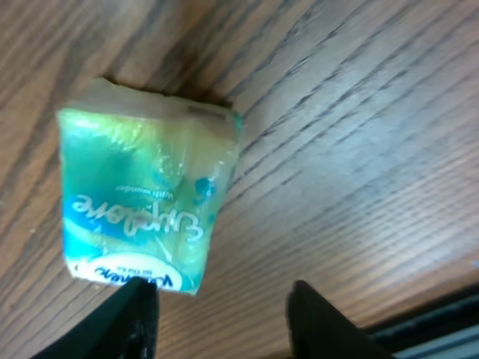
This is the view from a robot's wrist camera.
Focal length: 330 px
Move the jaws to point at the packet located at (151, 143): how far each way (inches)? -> left 0.7 and up 1.6
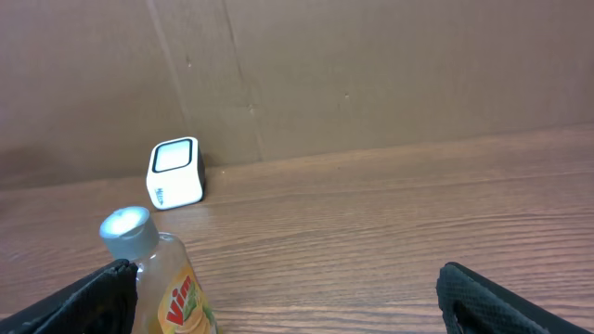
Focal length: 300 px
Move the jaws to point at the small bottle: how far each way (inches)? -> left 3.4 and down 4.3
